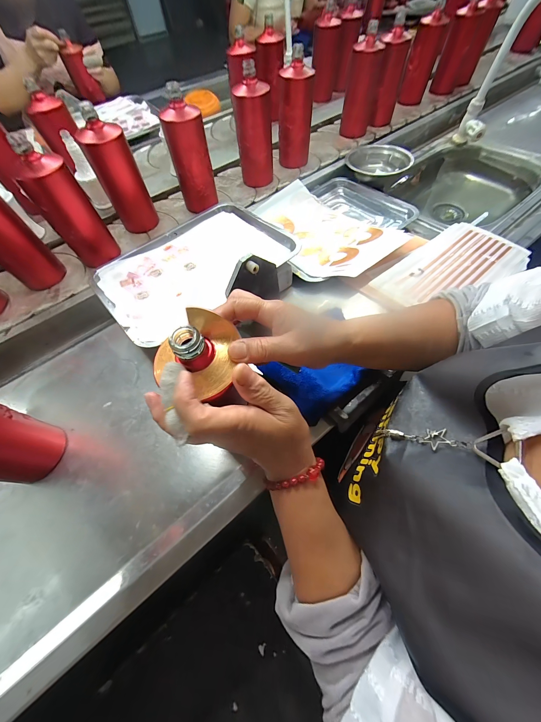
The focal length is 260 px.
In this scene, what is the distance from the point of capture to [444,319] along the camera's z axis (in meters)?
0.291

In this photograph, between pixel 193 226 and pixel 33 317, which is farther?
pixel 193 226

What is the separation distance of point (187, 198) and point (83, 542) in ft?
2.267

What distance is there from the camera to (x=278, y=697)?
1.584 ft

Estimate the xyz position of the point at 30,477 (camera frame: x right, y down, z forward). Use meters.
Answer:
(-0.333, 0.162, 0.356)

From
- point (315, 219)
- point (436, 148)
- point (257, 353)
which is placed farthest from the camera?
point (436, 148)

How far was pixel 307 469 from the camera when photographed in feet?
0.759

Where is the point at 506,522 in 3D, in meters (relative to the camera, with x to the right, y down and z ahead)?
(0.128, 0.088, 0.140)

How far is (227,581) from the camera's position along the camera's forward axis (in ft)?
1.831

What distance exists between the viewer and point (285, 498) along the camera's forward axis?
0.757 ft

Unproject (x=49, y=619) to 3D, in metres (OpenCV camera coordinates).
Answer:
(-0.243, 0.283, 0.282)

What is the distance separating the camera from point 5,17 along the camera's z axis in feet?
2.989

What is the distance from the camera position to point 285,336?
221 millimetres

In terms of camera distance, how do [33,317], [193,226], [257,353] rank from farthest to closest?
[193,226], [33,317], [257,353]

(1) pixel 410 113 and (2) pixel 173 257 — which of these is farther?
(1) pixel 410 113

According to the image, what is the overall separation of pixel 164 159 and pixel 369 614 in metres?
1.057

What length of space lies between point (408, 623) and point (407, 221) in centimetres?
65.9

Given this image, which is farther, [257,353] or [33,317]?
[33,317]

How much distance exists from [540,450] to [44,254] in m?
0.758

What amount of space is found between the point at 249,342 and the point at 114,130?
55.7 centimetres

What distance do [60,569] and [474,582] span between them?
1.387 feet

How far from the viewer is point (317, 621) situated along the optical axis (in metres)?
0.208

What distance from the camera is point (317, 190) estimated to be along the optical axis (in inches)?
26.05
